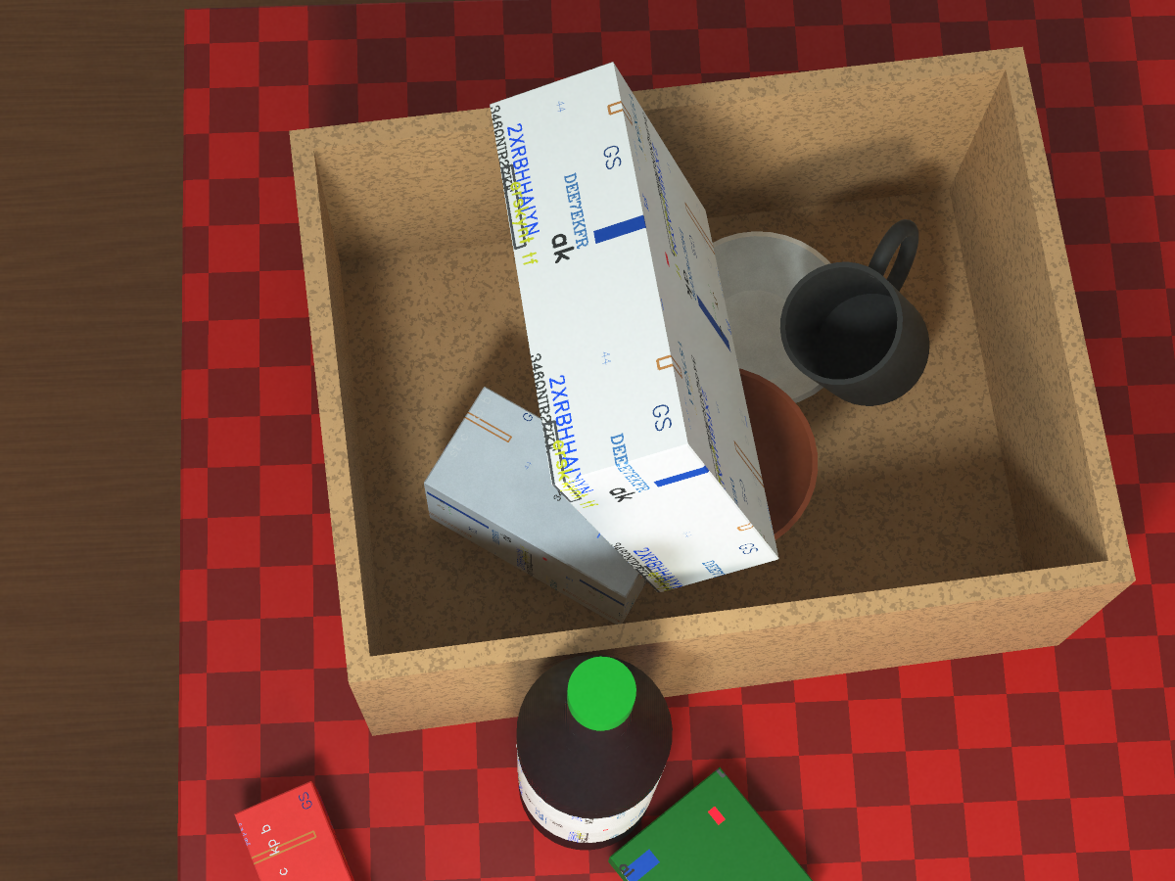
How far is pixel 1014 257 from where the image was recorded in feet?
3.997

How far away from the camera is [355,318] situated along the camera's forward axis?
1.316 metres

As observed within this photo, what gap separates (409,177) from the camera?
4.002ft

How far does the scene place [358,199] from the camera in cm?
123.9

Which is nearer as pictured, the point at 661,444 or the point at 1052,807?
the point at 661,444

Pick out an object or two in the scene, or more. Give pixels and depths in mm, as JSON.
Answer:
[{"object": "bottle", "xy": [590, 750], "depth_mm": 1013}]

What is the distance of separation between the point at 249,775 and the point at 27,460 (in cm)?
93.2

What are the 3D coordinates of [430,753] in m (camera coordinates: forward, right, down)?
(1.246, -0.089, 0.178)

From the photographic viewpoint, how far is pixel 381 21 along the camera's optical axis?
1.376 meters

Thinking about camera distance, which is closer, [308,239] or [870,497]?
[308,239]

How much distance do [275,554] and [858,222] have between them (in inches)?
15.99

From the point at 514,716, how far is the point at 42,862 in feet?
2.923

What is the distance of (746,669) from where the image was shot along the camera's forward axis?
1205 millimetres

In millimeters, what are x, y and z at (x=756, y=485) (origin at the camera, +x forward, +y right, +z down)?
(1120, 86, 23)

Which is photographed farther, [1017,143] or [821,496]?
[821,496]

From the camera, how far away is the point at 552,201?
1061 mm

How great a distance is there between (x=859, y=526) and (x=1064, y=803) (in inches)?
7.73

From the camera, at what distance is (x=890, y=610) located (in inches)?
43.41
